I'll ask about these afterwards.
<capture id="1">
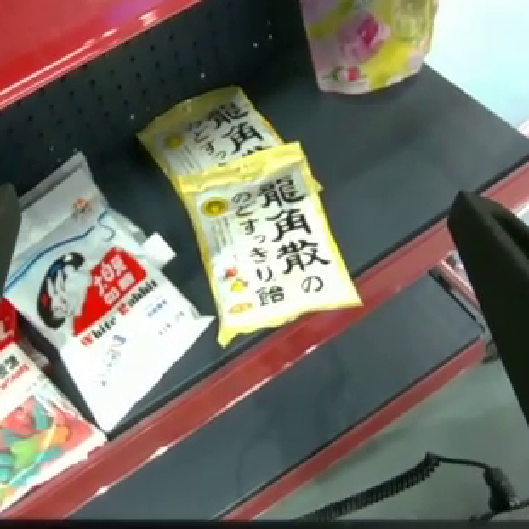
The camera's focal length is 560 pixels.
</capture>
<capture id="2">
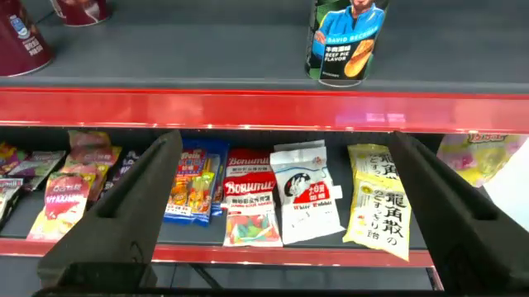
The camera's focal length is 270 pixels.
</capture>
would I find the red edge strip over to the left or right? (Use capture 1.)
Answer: left
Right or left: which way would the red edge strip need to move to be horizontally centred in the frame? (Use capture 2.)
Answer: right
